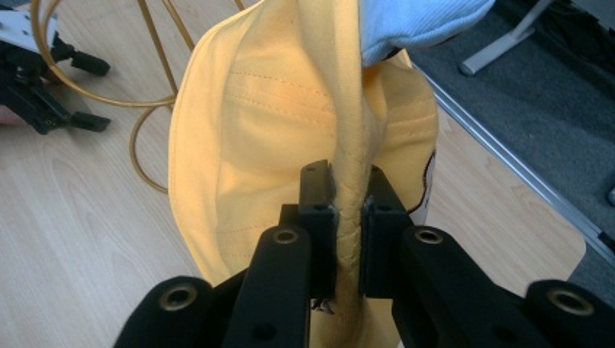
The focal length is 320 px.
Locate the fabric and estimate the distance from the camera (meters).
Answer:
(347, 196), 0.085 meters

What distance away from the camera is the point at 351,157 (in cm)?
8.4

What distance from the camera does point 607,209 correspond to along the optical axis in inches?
46.28

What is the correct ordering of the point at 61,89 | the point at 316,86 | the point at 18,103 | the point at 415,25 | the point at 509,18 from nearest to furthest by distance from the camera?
the point at 415,25 → the point at 316,86 → the point at 18,103 → the point at 61,89 → the point at 509,18

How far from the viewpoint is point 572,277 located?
106.1cm

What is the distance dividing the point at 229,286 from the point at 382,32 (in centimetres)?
7.1

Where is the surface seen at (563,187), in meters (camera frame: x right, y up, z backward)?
(0.976, -0.054, -1.189)

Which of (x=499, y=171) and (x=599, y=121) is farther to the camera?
(x=599, y=121)

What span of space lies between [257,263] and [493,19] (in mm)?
1901

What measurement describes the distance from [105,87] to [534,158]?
1.410 meters

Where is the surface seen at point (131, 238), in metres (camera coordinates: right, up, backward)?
(-0.202, -0.075, -0.360)

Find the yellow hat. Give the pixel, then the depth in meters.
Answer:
(290, 123), 0.136 meters

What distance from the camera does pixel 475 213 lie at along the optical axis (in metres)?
0.421

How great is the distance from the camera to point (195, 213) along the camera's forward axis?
20.4cm

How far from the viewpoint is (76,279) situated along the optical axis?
0.337 meters

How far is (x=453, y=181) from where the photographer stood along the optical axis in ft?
1.435

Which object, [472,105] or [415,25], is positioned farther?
[472,105]

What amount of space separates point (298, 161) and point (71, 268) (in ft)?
1.117

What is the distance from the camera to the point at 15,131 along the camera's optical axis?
0.397 metres
